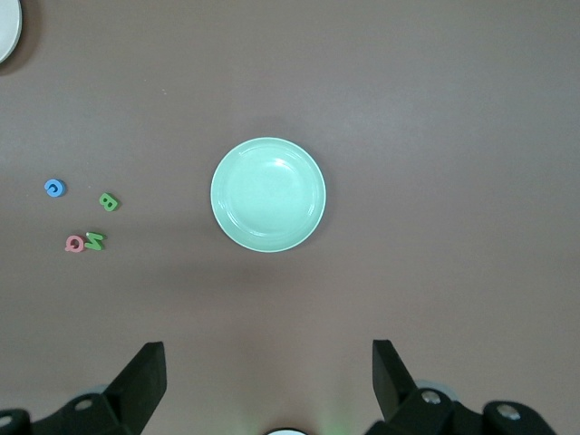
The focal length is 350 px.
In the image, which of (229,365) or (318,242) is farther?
(229,365)

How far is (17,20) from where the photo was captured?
580 millimetres

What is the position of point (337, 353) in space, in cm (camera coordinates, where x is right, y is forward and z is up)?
(8.7, 67.0, -25.8)

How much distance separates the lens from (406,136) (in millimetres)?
605

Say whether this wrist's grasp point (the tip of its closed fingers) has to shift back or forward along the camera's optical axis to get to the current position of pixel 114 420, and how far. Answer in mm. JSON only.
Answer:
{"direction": "back", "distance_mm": 67}

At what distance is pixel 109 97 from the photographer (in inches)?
23.98

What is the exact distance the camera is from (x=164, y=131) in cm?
61.5

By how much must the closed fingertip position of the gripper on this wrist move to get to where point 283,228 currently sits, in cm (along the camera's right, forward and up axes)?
(-0.5, 46.9, 4.2)

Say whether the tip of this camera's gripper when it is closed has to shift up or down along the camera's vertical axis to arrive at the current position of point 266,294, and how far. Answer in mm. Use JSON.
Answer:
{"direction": "down", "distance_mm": 82}

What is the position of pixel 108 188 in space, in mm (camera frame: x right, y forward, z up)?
(-334, 634, 56)

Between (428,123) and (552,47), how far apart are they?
23.2cm

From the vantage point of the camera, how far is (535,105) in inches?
23.27

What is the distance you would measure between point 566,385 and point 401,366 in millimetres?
778

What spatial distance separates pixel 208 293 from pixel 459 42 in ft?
2.033

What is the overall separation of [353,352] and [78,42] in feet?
2.443

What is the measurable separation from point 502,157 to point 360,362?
0.455 meters

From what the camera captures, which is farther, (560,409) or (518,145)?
(560,409)

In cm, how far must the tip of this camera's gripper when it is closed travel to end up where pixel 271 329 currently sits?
52.5

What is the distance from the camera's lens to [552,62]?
22.83 inches

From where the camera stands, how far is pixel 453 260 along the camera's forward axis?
0.636 m

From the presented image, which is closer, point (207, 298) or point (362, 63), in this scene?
point (362, 63)

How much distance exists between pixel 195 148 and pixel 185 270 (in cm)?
22.6

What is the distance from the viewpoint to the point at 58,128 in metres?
0.620

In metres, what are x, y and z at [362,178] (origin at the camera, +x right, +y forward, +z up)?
(0.123, 0.618, 0.072)

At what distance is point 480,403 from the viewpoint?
0.677m
